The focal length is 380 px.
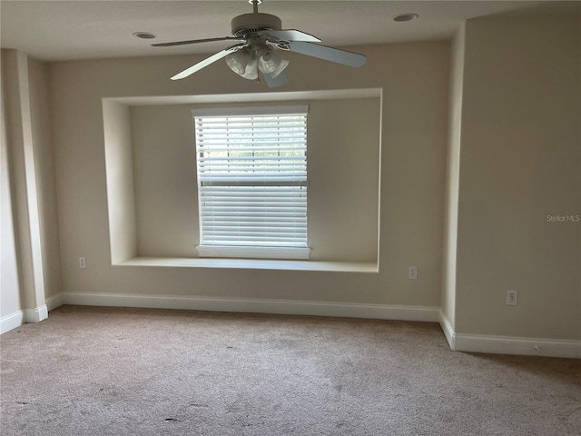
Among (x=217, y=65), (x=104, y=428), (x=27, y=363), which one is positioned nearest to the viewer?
(x=104, y=428)

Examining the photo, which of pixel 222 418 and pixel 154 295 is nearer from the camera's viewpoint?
pixel 222 418

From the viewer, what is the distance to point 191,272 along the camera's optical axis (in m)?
3.98

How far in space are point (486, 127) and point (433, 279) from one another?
4.72ft

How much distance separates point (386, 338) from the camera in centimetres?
328

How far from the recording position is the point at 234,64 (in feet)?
6.88

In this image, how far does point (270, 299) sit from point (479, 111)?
250 centimetres

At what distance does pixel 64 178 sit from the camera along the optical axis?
13.2 feet

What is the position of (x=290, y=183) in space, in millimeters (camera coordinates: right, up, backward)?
(5, 378, -4145)

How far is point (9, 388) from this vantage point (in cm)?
256

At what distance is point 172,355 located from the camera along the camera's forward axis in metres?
3.01

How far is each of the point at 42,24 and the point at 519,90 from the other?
3539 mm

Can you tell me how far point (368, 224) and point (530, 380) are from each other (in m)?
1.95

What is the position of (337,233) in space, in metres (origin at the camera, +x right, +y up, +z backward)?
(0.50, -0.17, -4.12)

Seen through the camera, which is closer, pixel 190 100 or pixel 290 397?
pixel 290 397

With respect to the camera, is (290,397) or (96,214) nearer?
(290,397)

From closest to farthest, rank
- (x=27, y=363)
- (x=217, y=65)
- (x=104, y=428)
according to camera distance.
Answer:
(x=104, y=428), (x=27, y=363), (x=217, y=65)

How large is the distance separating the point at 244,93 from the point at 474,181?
7.07ft

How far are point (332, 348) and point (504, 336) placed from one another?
135 cm

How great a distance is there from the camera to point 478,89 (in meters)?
2.87

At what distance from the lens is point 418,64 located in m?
3.36

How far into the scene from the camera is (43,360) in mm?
2961

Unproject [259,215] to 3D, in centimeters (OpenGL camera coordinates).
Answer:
(-35, 3, -426)
